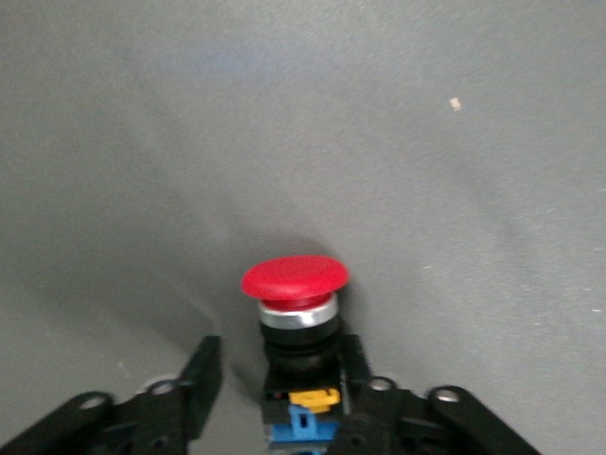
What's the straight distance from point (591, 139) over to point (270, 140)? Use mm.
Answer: 123
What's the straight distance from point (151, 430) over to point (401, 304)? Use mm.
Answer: 104
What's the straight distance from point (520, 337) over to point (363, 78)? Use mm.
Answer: 126
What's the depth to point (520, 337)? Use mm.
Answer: 155
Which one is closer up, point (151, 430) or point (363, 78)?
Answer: point (151, 430)
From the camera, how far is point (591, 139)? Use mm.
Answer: 139
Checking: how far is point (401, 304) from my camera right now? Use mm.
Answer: 155
